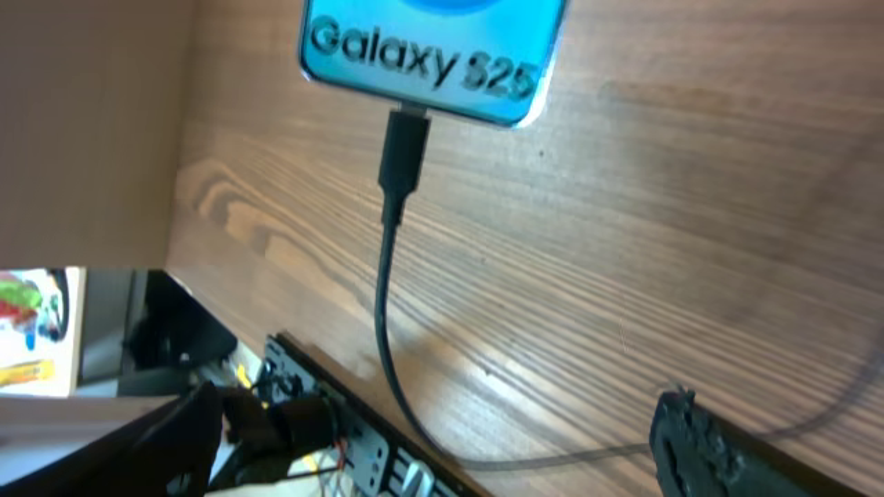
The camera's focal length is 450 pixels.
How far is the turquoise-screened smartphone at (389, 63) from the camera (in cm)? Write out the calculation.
Actual span ≈ 6.9 cm
Endpoints: (301, 63), (553, 63)
Span in pixels = 553 - 301 = 252 px
Distance = focal length * actual span / span in pixels = 450 * 6.9 / 252 = 12.3 cm
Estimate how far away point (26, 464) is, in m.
0.25
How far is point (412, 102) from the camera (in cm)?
12.5
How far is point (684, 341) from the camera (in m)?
0.29
